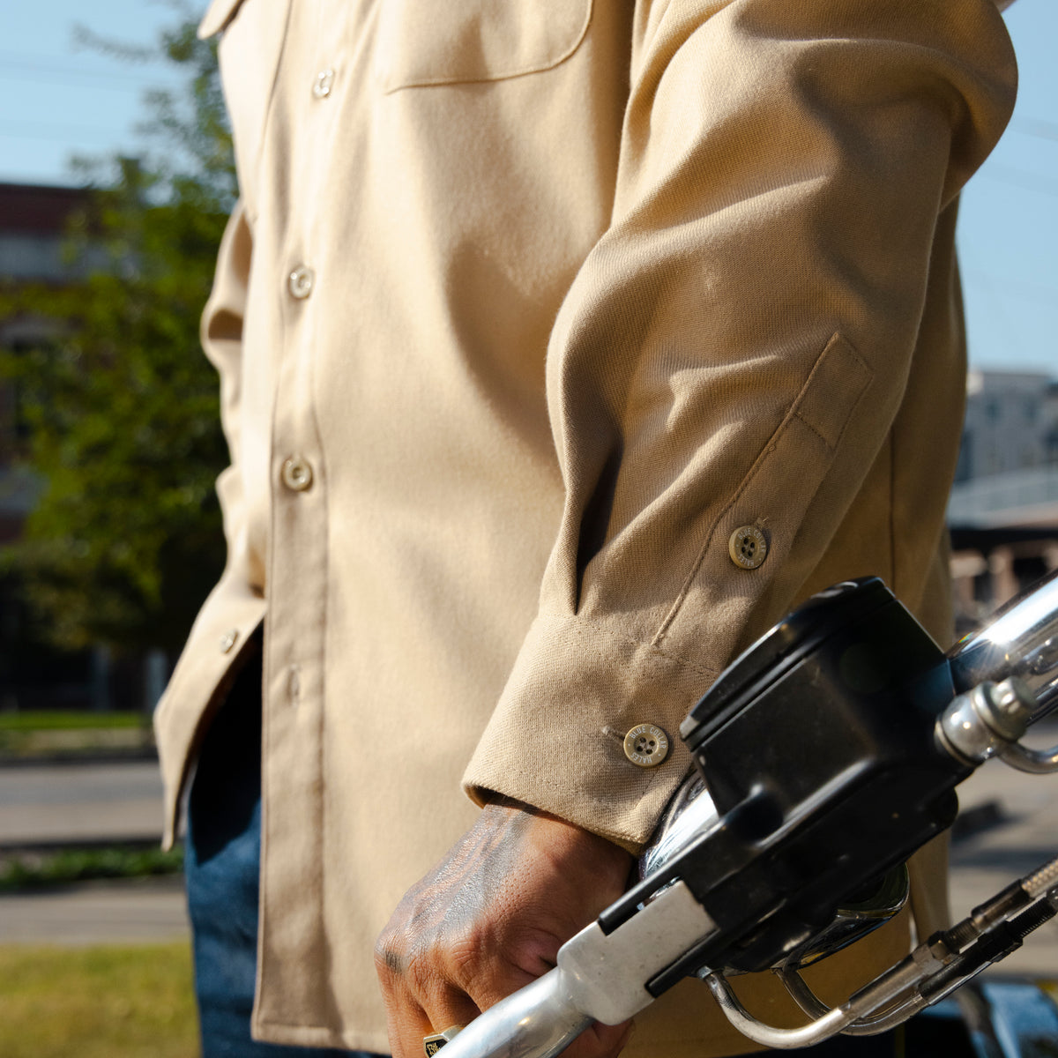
Q1. I need the width of the black instrument housing at (809,777).
A1. 8.6 cm

Q2. Work out how long the black instrument housing at (809,777) is.
A2. 14.5 cm

